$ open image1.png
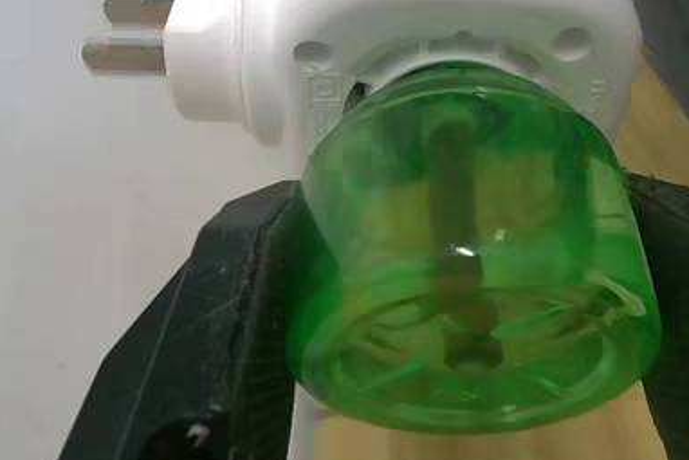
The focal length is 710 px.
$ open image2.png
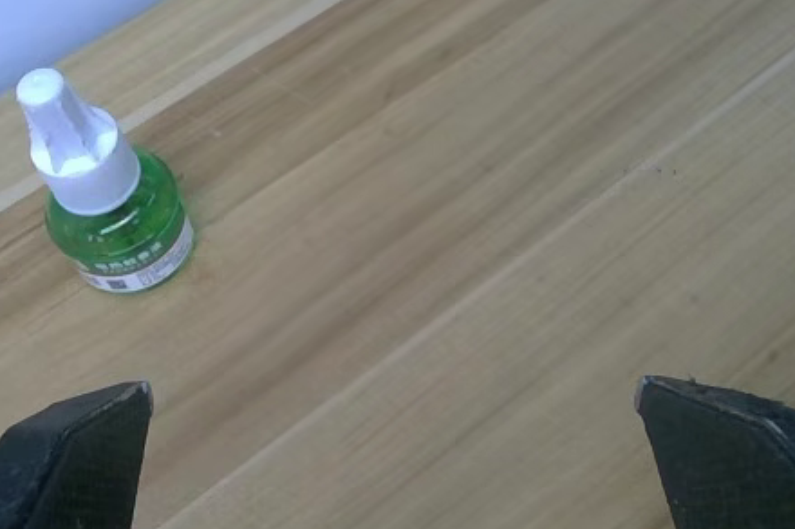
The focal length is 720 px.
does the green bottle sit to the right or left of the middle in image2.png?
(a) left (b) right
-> (a)
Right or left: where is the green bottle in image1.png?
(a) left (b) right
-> (b)
